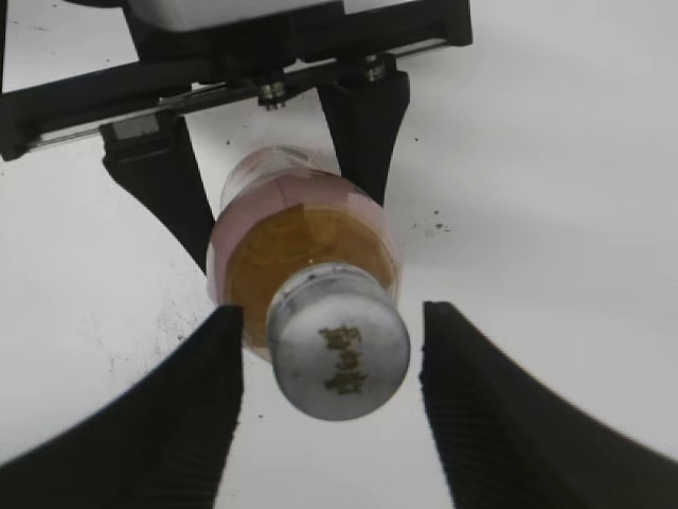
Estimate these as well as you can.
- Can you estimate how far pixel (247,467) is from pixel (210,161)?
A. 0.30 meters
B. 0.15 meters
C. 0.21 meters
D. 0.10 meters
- C. 0.21 meters
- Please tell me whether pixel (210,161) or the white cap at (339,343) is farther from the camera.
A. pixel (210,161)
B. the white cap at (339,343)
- A. pixel (210,161)
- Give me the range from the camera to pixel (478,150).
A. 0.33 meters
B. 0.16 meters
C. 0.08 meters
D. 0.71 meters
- A. 0.33 meters
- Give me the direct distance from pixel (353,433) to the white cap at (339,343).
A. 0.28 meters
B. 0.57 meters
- A. 0.28 meters
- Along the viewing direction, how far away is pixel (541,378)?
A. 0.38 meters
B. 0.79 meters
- A. 0.38 meters
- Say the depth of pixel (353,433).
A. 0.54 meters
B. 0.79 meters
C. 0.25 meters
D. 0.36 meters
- D. 0.36 meters
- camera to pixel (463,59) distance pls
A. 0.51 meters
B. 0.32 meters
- B. 0.32 meters
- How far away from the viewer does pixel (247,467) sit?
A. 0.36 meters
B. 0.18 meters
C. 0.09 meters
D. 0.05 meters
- A. 0.36 meters
